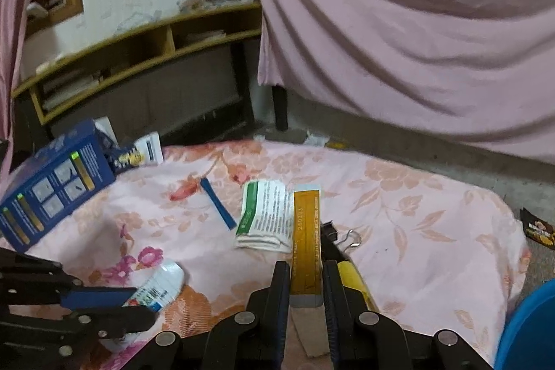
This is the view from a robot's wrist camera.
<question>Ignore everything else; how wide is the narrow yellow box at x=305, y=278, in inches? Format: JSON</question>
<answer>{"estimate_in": 0.5}</answer>
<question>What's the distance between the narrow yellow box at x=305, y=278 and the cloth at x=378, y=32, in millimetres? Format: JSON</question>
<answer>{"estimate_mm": 927}</answer>
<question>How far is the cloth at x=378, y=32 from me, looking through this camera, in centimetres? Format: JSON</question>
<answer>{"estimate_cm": 74.0}</answer>
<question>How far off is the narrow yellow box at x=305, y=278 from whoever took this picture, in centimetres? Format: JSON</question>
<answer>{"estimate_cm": 11.5}</answer>
